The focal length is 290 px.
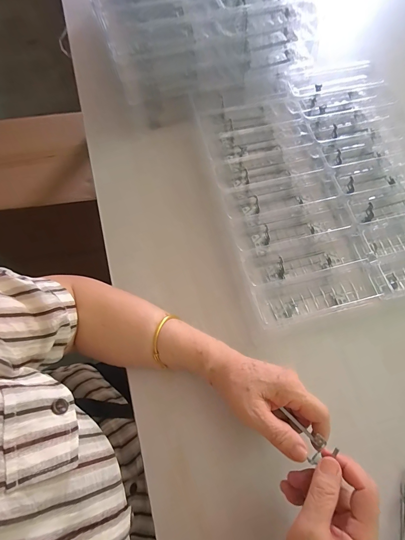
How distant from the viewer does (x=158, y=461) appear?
0.32 metres

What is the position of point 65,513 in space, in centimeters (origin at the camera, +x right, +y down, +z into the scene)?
(-10.2, 18.3, 19.8)

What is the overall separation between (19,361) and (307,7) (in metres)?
0.64

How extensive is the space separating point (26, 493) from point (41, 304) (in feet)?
0.54

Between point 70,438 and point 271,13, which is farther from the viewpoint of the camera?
point 271,13

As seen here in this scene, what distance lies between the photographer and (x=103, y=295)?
0.37m

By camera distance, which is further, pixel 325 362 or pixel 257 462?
pixel 325 362

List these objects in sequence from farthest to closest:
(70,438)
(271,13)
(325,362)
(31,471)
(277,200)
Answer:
(271,13), (277,200), (325,362), (70,438), (31,471)

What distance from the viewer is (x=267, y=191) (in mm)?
468

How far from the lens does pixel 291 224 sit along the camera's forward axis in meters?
0.44

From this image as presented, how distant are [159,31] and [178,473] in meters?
0.60

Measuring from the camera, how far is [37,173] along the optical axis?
0.96 metres

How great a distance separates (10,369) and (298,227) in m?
0.39

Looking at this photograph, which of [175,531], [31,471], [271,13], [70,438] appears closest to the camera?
[31,471]

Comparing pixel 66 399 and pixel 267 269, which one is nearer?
pixel 66 399

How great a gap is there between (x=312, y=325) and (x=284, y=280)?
0.07 meters

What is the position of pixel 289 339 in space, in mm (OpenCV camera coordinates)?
(120, 99, 377)

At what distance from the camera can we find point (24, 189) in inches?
36.41

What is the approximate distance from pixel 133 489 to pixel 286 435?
0.24 meters

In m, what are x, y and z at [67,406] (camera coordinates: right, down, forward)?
(-0.112, 0.117, 0.238)

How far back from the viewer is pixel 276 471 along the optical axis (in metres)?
0.28

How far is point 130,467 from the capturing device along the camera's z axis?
1.200 feet

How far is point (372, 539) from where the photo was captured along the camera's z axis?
19.2cm
